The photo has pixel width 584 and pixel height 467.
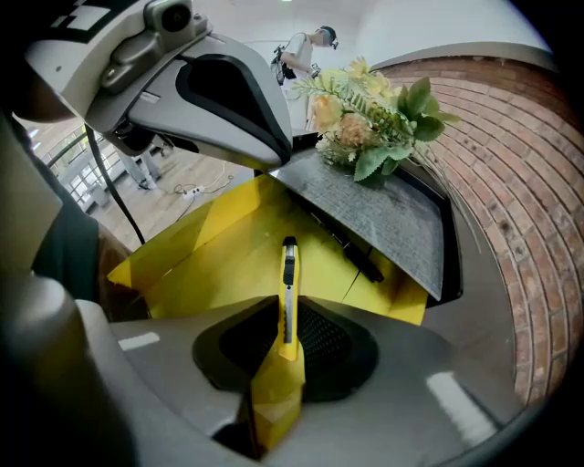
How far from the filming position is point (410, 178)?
14.5 cm

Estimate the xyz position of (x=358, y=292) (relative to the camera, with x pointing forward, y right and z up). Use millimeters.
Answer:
(119, 66, -61)

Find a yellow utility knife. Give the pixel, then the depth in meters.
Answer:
[288, 293], 0.116 meters

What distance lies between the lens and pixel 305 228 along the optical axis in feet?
0.516

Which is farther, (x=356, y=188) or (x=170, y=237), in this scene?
(x=356, y=188)

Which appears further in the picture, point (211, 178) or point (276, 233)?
point (211, 178)

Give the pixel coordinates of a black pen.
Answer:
(351, 252)

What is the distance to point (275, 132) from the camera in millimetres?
79

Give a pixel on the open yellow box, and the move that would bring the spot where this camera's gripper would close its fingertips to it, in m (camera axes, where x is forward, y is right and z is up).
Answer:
[219,259], offset (0.022, -0.064, 0.023)

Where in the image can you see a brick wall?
[511, 154]

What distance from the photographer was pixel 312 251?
142 mm

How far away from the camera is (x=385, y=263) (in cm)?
13.6

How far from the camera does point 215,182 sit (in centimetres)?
134.6

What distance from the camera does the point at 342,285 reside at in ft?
0.404

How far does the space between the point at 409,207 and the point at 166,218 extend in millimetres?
1545

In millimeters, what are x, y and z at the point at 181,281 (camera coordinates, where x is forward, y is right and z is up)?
(110, -107, -51)

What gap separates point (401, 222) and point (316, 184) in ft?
0.277

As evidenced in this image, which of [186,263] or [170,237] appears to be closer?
[170,237]

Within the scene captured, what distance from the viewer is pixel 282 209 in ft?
0.559

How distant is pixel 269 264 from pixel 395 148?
163mm

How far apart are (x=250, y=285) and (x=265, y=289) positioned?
0.015m
